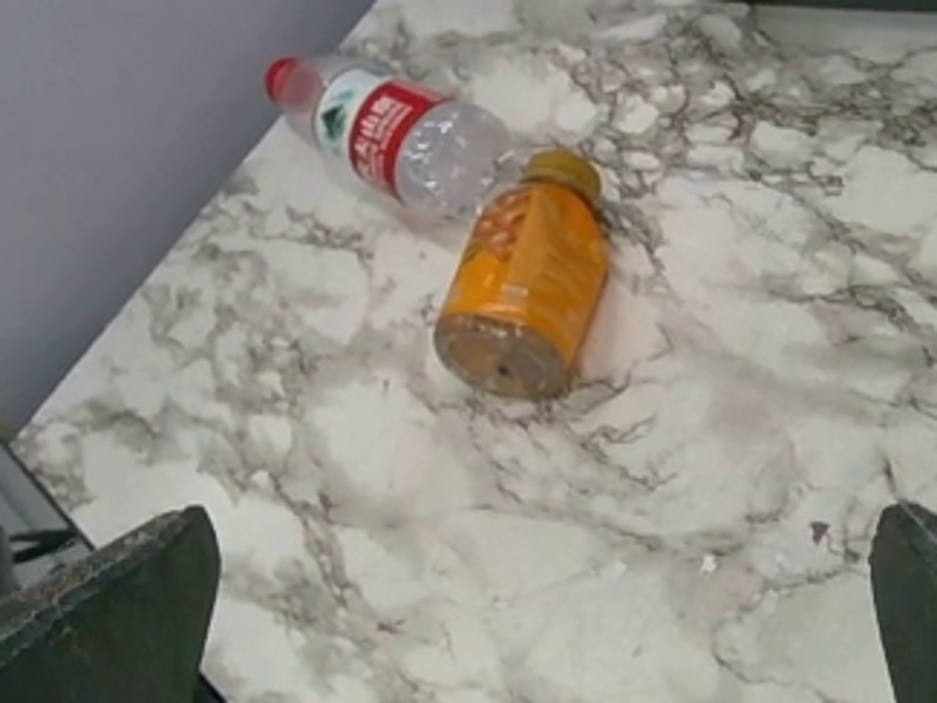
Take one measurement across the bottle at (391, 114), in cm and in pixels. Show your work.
Physical size ≈ 5.7 cm
Edges: (360, 177), (408, 81)
Size in pixels = √((408 − 360)² + (177 − 81)²) = 107 px
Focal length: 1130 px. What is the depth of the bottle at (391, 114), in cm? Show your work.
Distance from the camera = focal length × physical size ÷ size in pixels = 1130 × 5.7 ÷ 107 = 60.2 cm
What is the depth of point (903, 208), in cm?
48.8
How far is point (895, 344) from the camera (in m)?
0.457
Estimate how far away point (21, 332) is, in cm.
75.8
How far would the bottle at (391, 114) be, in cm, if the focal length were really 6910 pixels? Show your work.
Distance from the camera = focal length × physical size ÷ size in pixels = 6910 × 5.7 ÷ 107 = 368.1 cm
